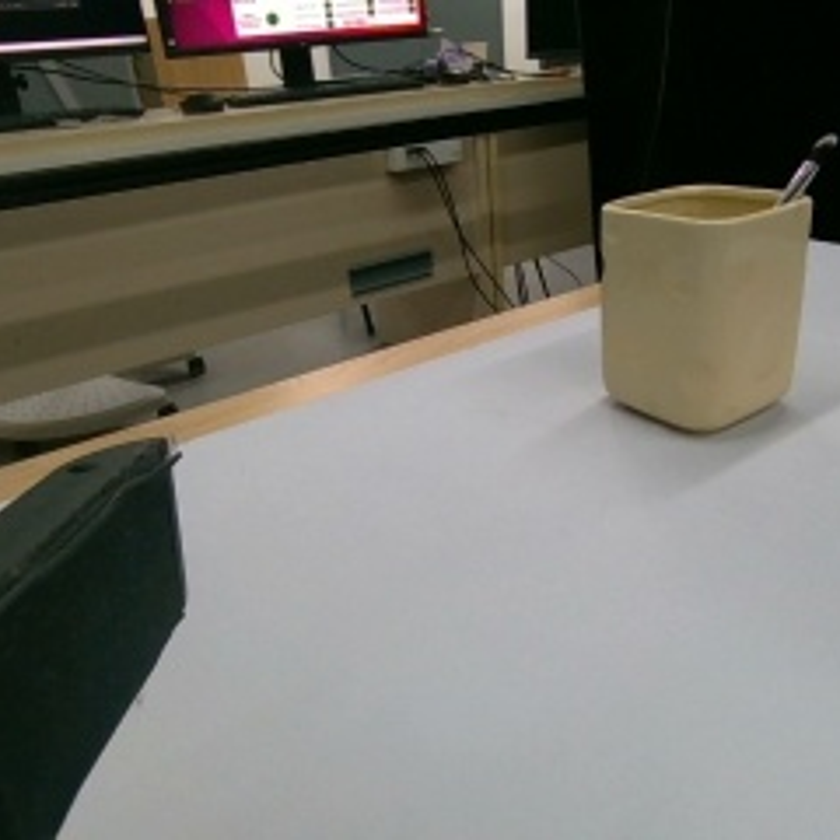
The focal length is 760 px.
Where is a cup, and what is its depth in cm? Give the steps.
Position in the image: (705, 243)
Edges: (603, 308), (799, 308)
Apparent size = 799 - 603 = 196 px
Physical size ≈ 9.6 cm
Depth = focal length · physical size / apparent size = 760 · 9.6 / 196 = 37.2 cm
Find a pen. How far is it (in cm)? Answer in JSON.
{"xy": [813, 166], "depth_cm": 36.6}
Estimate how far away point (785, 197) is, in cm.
36.7
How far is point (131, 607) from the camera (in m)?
0.081
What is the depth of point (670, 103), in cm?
145.8
